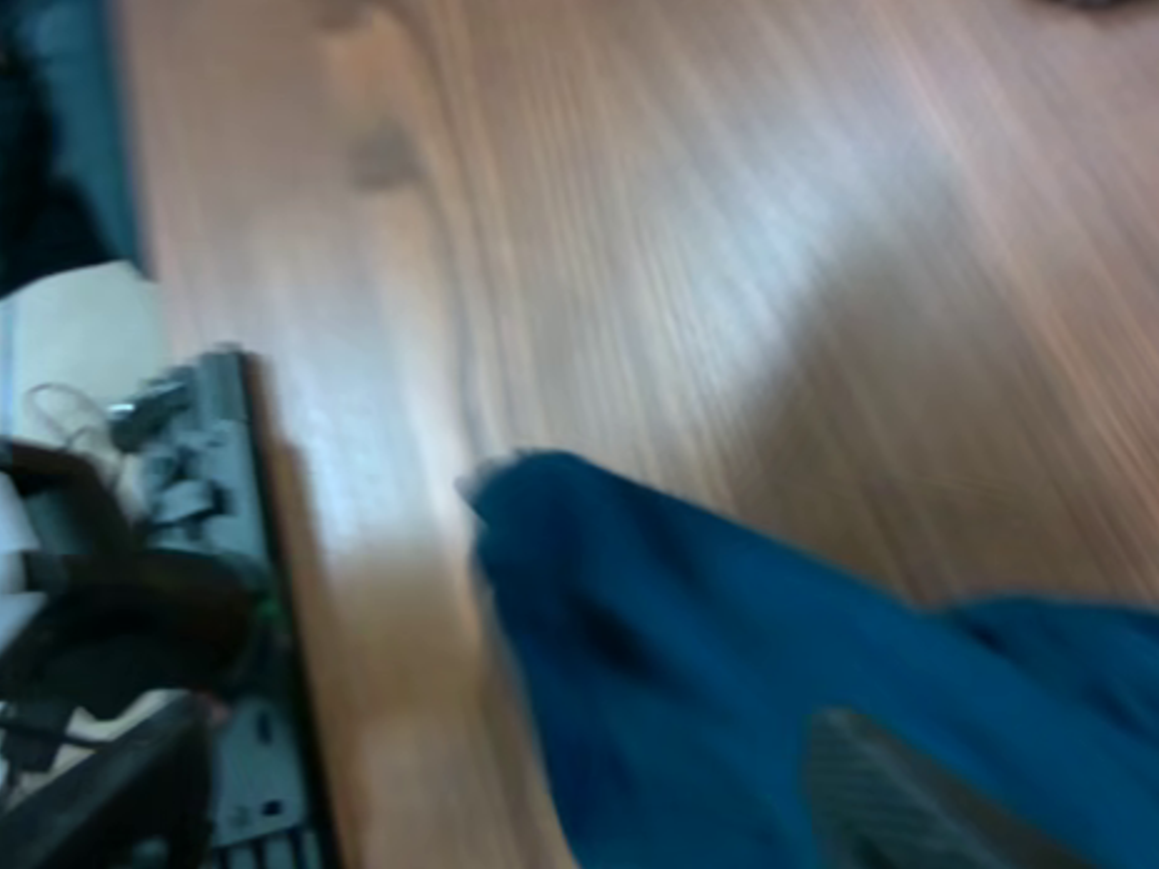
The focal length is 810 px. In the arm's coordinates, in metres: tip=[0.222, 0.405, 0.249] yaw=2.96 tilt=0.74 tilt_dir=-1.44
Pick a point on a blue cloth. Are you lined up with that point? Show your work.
Blue cloth: pixel (1112, 717)
Where the gripper would land, going straight down: (696, 686)
Offset right in the picture ≈ 0.141 m
Offset up in the picture ≈ -0.009 m
Picture right, in the arm's axes = (cos(yaw), sin(yaw)) = (cos(2.96), sin(2.96)) = (-0.984, 0.181)
Picture up, in the arm's axes = (-sin(yaw), cos(yaw)) = (-0.181, -0.984)
Move = offset right × picture right + offset up × picture up = 0.141 × (-0.984, 0.181) + (-0.009) × (-0.181, -0.984) = (-0.137, 0.034) m
Goal = tip + move = (0.222, 0.405) + (-0.137, 0.034) = (0.085, 0.439) m
Distance to move = √((-0.137)² + 0.034²) = 0.141 m
Lined up (within 0.02 m)? 0.141 ≥ 0.02, so no
